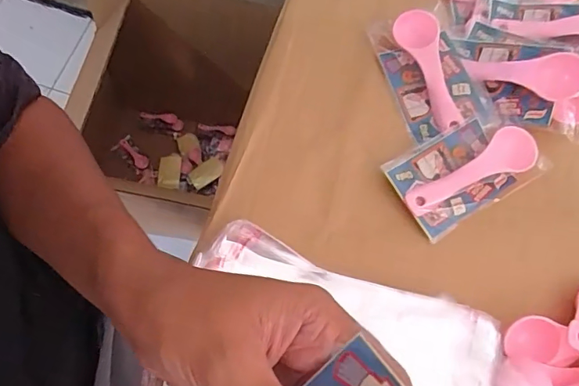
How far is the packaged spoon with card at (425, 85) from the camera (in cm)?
37.4
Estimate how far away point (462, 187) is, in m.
0.347
